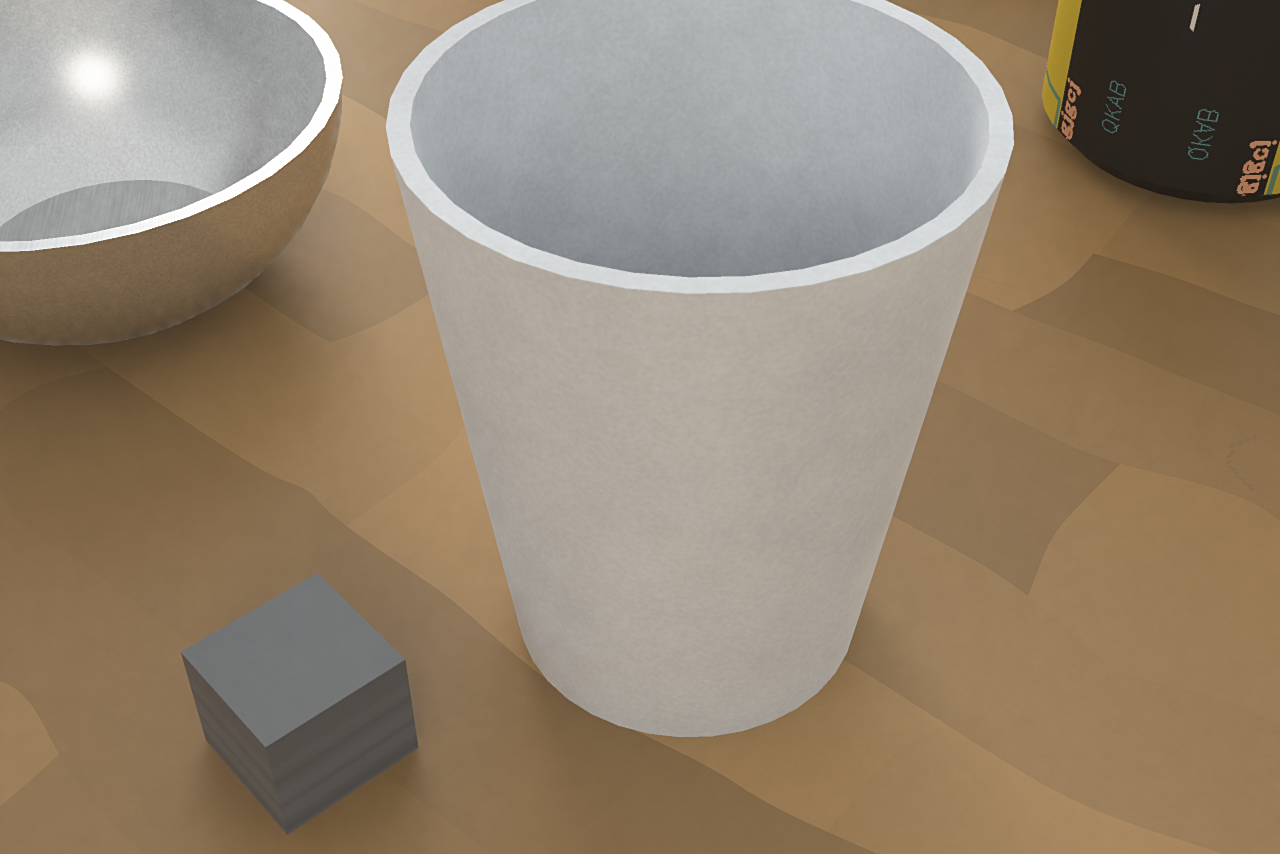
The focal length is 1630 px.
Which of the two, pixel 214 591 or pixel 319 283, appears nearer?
pixel 214 591

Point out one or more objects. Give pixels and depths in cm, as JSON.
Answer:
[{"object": "block", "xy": [302, 701], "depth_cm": 22.9}]

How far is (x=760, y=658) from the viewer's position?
9.30 inches

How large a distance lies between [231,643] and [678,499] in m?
0.07

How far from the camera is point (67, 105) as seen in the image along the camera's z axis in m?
0.36

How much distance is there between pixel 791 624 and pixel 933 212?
0.201ft

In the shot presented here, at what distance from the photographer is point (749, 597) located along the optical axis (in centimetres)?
22.4

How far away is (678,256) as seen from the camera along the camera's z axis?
262 mm

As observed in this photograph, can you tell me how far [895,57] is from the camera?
0.750 feet

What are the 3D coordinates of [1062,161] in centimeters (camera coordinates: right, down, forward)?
(9.6, -6.1, 37.2)

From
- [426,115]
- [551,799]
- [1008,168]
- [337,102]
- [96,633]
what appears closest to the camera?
[426,115]

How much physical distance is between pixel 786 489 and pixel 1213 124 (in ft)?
0.60

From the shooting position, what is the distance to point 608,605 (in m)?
0.23

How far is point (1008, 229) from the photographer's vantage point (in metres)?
0.35

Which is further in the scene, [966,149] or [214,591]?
[214,591]

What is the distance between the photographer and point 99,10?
0.35 m

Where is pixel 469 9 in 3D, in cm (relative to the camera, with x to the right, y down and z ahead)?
(-4.5, -10.9, 42.7)

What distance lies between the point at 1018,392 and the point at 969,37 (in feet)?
0.46
